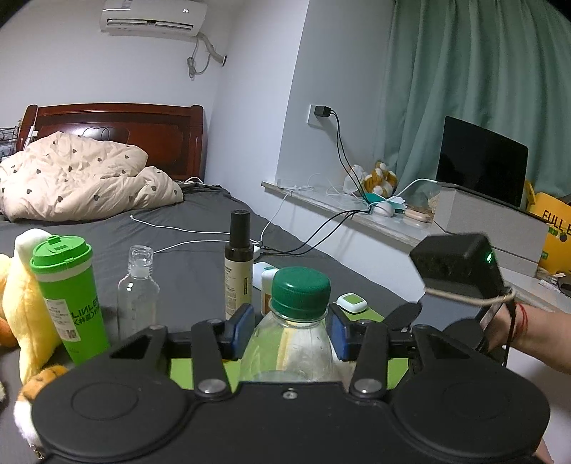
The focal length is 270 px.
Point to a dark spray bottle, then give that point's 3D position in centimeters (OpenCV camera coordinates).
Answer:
(238, 264), at (-8.0, 2.9, 39.3)

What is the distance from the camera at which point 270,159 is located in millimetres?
1153

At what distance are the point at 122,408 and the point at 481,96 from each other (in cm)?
141.3

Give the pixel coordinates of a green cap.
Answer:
(301, 294)

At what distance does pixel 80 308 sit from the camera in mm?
230

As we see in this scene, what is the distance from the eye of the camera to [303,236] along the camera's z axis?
0.967m

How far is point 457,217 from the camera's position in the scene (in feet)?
1.643

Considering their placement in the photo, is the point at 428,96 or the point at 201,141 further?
the point at 201,141

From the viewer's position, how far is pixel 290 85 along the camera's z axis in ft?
3.293

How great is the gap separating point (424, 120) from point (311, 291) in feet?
4.331

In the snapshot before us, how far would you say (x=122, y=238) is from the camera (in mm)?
704

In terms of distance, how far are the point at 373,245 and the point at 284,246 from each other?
0.949 feet

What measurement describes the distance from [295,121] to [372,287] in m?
0.792

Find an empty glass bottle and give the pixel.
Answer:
(137,289)

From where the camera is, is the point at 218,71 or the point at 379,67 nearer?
the point at 379,67

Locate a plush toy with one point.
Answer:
(21, 303)

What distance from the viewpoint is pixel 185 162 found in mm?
1853

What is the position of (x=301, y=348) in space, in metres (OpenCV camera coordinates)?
(0.005, 0.051, 0.125)

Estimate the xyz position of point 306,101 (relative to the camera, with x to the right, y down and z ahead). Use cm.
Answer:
(6.2, -63.7, 105.7)

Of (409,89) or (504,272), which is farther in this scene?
(409,89)

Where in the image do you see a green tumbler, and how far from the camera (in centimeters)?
[68, 296], 21.5 centimeters

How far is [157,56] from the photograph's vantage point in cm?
148.9
